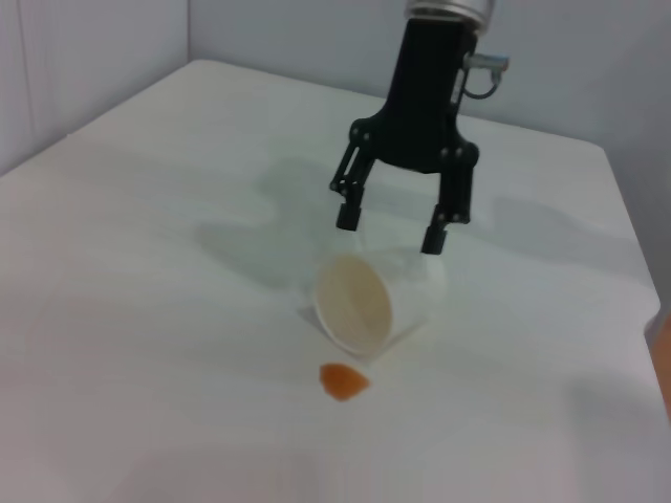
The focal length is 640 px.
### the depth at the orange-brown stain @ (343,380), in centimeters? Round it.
Roughly 42 cm

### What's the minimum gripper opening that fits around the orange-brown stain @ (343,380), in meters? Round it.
Roughly 0.03 m

